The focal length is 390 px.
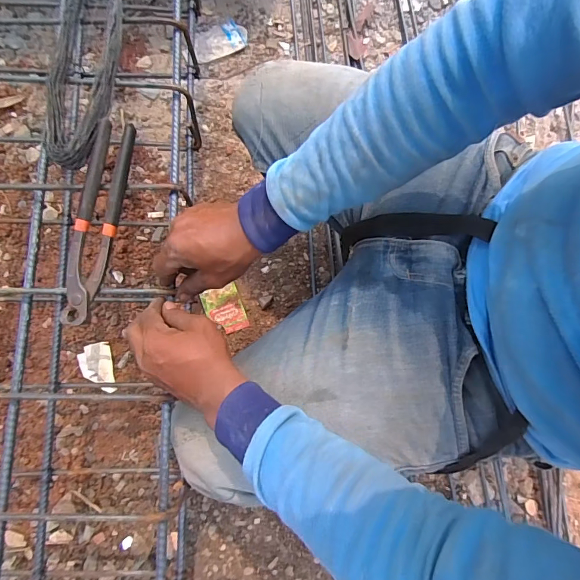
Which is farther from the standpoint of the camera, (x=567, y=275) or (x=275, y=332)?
(x=275, y=332)

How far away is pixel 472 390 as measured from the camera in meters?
0.38

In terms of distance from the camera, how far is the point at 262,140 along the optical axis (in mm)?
488

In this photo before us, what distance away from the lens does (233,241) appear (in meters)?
0.37

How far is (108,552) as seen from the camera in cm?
60.4

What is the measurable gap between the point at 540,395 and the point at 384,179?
21.0cm

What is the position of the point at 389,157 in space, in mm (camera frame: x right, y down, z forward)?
(77, -102, 302)

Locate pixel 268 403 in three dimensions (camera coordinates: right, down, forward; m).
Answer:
(-0.018, 0.098, 0.341)

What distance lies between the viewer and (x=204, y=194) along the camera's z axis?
2.445 feet

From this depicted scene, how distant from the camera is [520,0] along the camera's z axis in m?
0.22

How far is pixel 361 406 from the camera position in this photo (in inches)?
14.77

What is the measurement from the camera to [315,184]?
32.7 centimetres

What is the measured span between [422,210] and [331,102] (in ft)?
0.53

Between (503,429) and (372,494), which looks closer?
(372,494)

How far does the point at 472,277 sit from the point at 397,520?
225 mm

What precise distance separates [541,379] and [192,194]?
634 mm

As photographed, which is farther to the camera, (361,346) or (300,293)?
(300,293)

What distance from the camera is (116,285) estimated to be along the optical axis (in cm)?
69.2

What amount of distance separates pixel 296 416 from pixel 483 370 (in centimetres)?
18.6

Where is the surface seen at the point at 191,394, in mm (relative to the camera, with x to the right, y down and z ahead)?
(-92, 98, 368)

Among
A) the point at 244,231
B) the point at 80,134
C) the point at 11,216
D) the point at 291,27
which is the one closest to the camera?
the point at 244,231

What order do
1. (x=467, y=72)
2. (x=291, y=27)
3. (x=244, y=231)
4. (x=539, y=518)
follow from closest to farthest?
(x=467, y=72), (x=244, y=231), (x=539, y=518), (x=291, y=27)

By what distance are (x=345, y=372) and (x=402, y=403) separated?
0.06m
